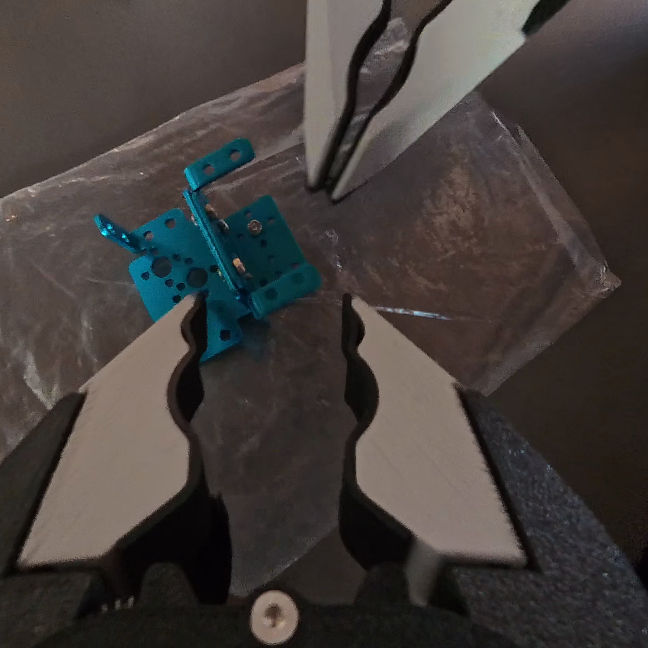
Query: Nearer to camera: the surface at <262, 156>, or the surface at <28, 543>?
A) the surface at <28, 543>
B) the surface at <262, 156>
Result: A)
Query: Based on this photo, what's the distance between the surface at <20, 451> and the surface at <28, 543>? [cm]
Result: 2.0cm
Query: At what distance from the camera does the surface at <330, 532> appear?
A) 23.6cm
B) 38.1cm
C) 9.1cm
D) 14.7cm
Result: D)
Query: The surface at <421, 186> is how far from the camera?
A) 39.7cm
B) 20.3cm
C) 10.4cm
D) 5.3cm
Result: B)
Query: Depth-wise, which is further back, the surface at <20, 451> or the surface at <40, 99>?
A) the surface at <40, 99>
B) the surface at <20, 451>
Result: A)
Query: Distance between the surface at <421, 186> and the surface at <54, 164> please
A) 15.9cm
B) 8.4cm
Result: A)
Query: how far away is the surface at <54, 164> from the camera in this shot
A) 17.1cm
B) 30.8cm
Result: A)
